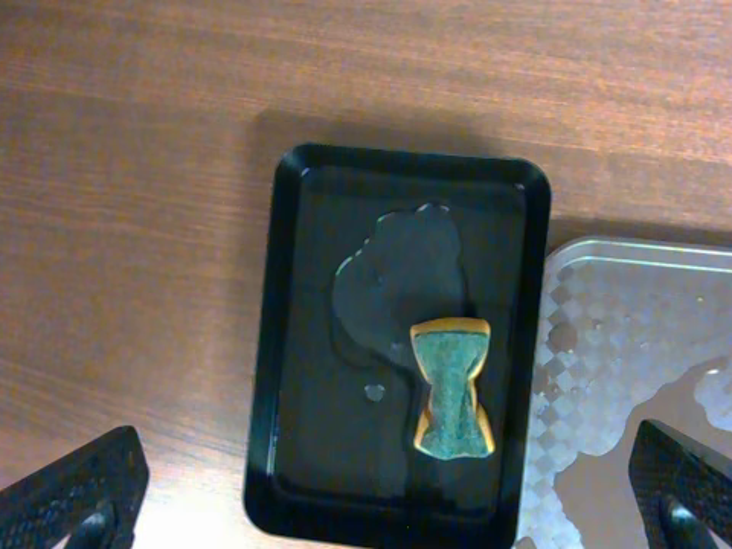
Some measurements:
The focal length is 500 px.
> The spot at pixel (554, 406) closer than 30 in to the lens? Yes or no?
Yes.
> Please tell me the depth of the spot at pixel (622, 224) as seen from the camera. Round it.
Approx. 14 in.
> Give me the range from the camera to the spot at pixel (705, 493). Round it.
Approx. 3 in.
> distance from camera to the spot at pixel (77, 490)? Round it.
Approx. 3 in.
